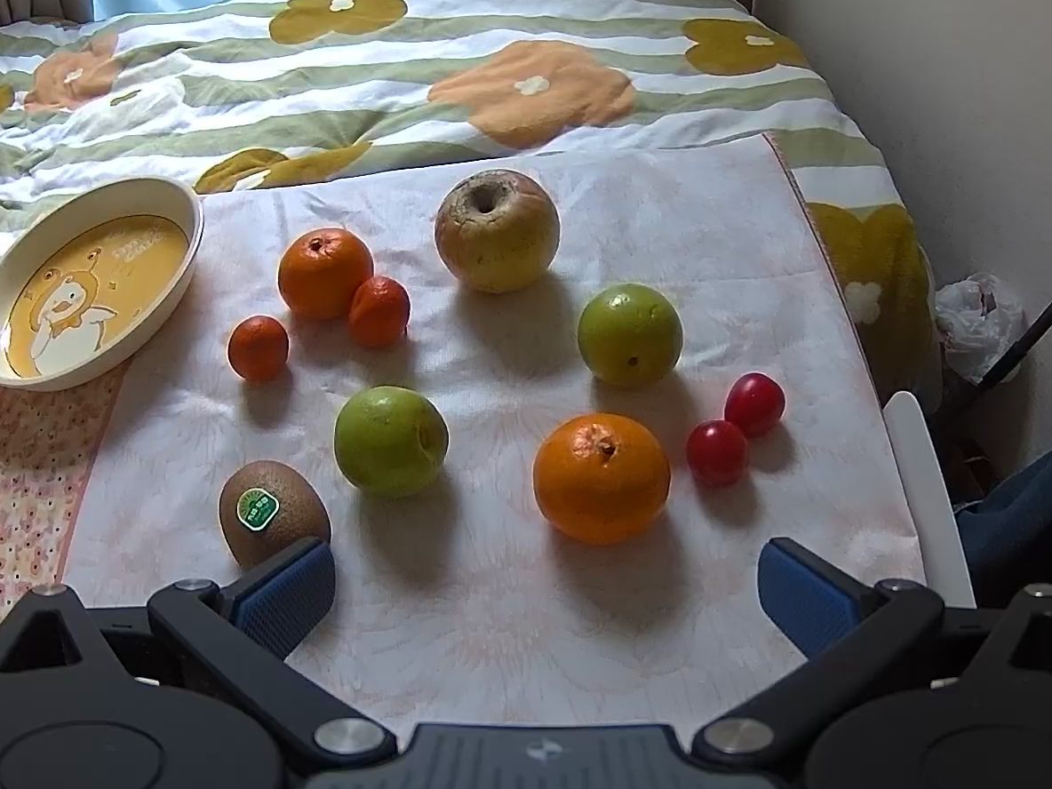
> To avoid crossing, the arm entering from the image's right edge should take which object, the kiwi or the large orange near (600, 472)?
the large orange
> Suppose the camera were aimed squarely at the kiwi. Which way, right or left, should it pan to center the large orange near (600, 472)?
right
